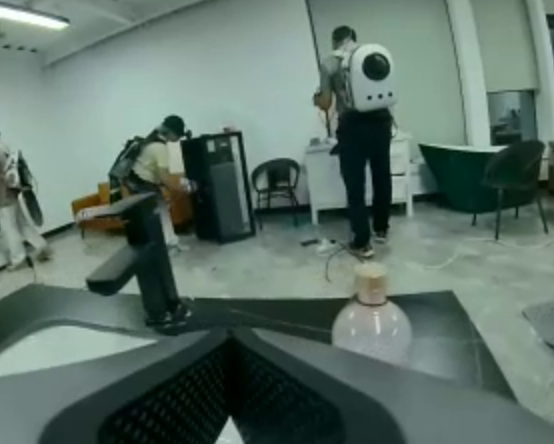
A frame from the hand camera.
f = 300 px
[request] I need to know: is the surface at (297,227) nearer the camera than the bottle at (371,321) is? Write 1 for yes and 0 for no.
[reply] 0
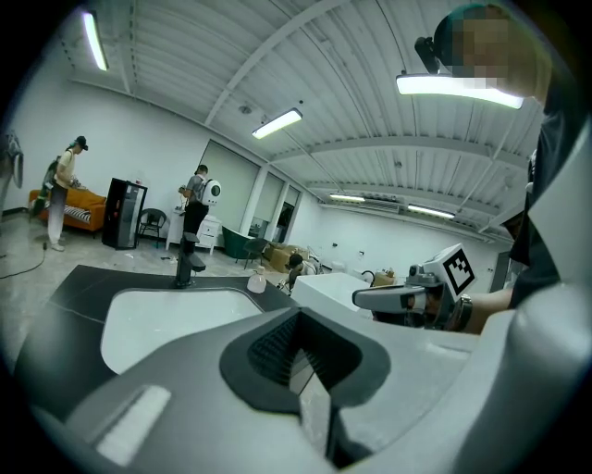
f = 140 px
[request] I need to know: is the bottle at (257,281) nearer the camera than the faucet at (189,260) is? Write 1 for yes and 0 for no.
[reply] 0
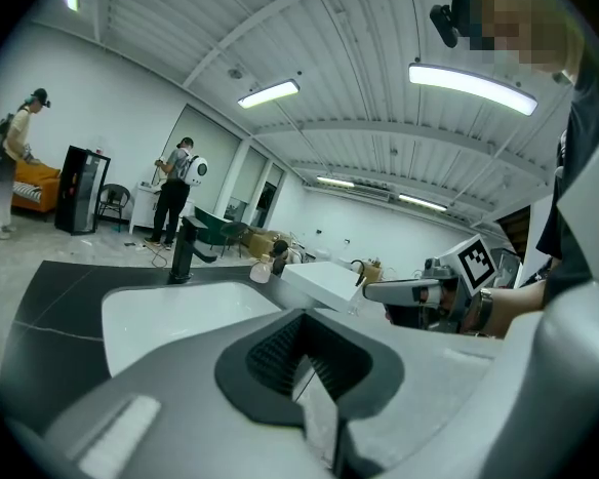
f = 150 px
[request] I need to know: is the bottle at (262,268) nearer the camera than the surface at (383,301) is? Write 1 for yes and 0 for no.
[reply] 0
